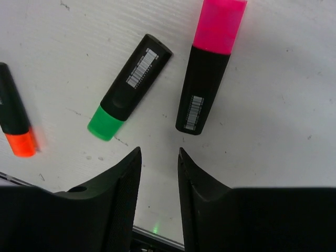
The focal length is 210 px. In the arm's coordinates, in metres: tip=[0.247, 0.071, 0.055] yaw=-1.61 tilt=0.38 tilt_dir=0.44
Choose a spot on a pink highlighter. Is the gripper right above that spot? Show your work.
Pink highlighter: pixel (207, 73)
Going straight down, the gripper lands at: (170, 120)
Error right in the picture ≈ 0.029 m
Error up in the picture ≈ 0.050 m
Picture right, in the arm's axes = (cos(yaw), sin(yaw)) = (cos(-1.61), sin(-1.61)) = (-0.039, -0.999)
Picture up, in the arm's axes = (-sin(yaw), cos(yaw)) = (0.999, -0.039)
Move = error right × picture right + error up × picture up = 0.029 × (-0.039, -0.999) + 0.050 × (0.999, -0.039) = (0.049, -0.031) m
New position = tip + move = (0.247, 0.071) + (0.049, -0.031) = (0.296, 0.040) m
Distance to move = √(0.049² + (-0.031)²) = 0.058 m
Lined up (within 0.02 m)? 0.058 ≥ 0.02, so no
